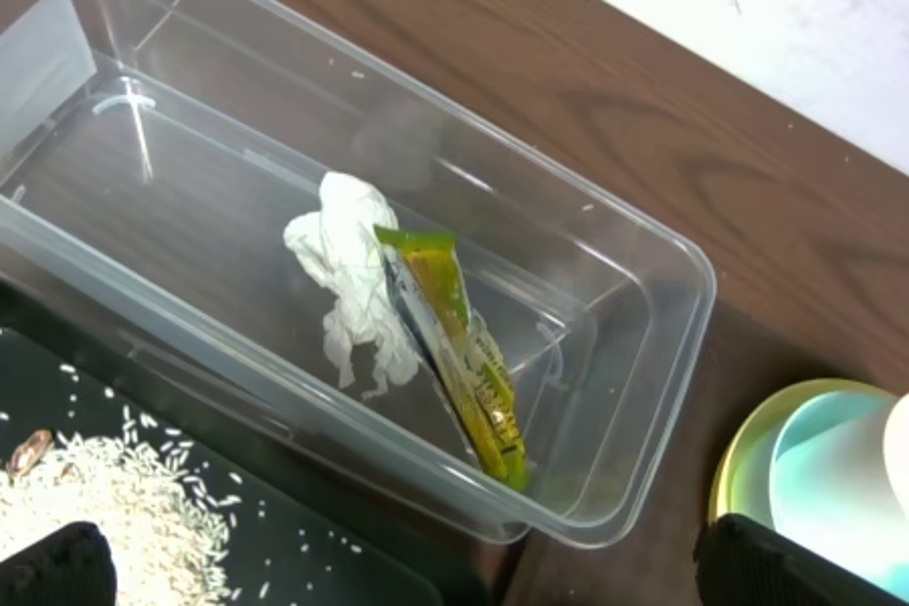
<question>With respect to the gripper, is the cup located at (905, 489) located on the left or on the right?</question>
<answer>right</answer>
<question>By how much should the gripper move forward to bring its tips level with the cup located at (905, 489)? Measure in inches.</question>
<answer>approximately 5.3 inches</answer>
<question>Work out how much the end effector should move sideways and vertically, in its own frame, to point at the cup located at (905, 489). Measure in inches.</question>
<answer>8.1 inches right, then 4.1 inches down</answer>
